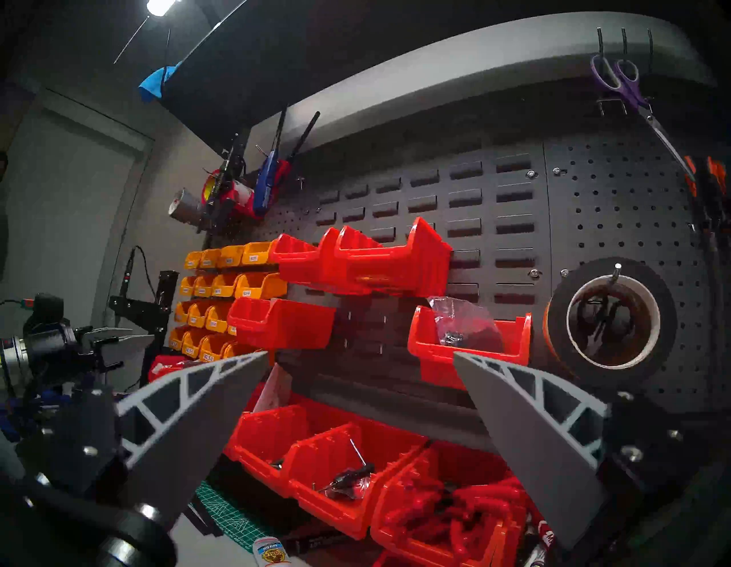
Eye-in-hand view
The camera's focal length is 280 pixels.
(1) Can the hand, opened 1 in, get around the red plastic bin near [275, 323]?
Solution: no
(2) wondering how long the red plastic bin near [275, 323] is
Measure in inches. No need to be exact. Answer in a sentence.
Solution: Tip to tip, the red plastic bin near [275, 323] measures about 7 in.
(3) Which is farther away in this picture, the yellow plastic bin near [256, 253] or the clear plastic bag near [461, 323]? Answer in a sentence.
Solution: Of the yellow plastic bin near [256, 253] and the clear plastic bag near [461, 323], the camera is farther from the yellow plastic bin.
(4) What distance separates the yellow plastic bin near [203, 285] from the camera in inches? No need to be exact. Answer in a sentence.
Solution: The yellow plastic bin near [203, 285] appears at a camera distance of 28 in.
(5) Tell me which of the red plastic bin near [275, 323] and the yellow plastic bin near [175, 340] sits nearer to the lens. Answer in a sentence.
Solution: The nearer to the camera, of the red plastic bin near [275, 323] and the yellow plastic bin near [175, 340], is the red plastic bin.
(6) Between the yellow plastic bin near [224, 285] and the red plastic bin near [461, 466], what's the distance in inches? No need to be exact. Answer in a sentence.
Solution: The yellow plastic bin near [224, 285] and the red plastic bin near [461, 466] sit about 24 in from each other.
